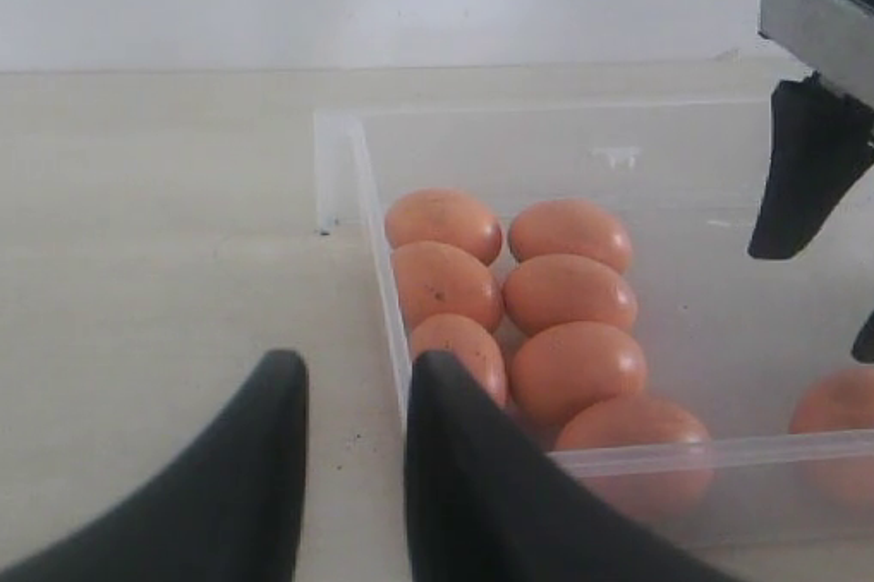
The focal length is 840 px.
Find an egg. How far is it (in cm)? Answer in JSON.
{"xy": [560, 289], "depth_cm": 33.9}
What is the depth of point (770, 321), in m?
0.39
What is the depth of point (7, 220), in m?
0.46
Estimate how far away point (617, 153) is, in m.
0.44
